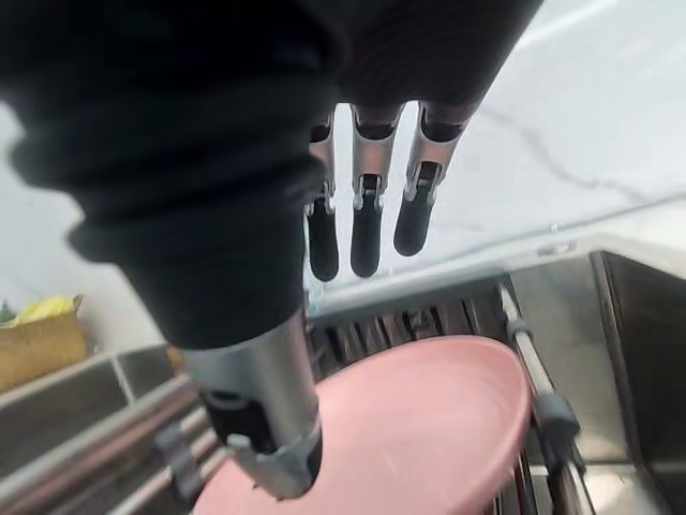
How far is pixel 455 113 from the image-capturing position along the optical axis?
3.38 inches

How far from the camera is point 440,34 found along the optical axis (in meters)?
0.062

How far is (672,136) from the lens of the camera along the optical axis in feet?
1.100

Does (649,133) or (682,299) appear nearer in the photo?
(682,299)

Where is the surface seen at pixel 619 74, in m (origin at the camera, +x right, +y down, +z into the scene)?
(0.312, -0.215, 0.348)

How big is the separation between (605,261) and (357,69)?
0.321 meters

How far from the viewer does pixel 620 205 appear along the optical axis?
362 mm

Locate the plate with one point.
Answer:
(407, 428)

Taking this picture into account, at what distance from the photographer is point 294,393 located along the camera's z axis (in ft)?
0.249

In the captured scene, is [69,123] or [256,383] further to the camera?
[256,383]

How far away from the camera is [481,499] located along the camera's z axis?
111 mm

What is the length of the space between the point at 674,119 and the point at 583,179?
3.93 inches

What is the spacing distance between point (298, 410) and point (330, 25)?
3.10 inches

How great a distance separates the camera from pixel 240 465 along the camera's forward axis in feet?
0.259

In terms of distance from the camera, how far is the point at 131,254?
0.050m

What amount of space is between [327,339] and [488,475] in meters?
0.312

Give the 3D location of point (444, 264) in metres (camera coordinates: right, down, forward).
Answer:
(0.153, -0.009, 0.451)

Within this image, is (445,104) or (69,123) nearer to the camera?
(69,123)
